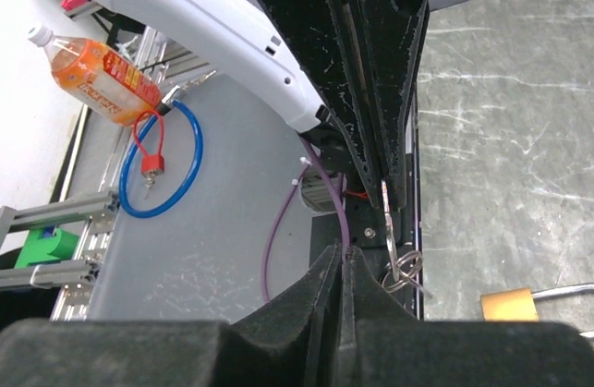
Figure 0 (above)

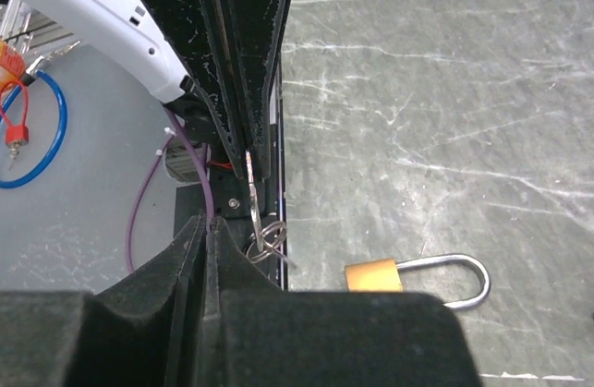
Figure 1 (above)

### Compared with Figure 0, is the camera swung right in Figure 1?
Yes.

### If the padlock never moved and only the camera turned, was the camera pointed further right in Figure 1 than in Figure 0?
Yes.

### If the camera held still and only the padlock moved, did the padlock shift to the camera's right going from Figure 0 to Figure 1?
No.

